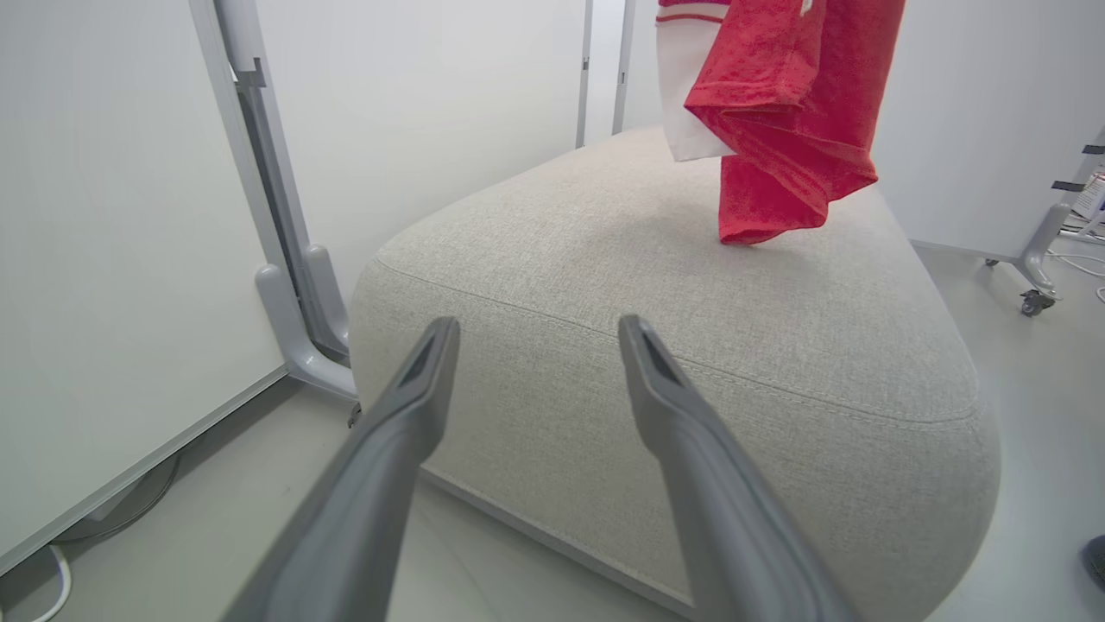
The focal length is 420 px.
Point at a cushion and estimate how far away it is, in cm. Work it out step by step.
Location: (777, 284)
Edges: (358, 282), (999, 464)
Span in the image = √((999 - 358)² + (464 - 282)²) = 666 px
Physical span ≈ 51.0 cm
Depth = focal length · physical span / span in the image = 420 · 51.0 / 666 = 32.2 cm
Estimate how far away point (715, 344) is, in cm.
28.6
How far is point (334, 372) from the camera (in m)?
0.657
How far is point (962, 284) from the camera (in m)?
1.061
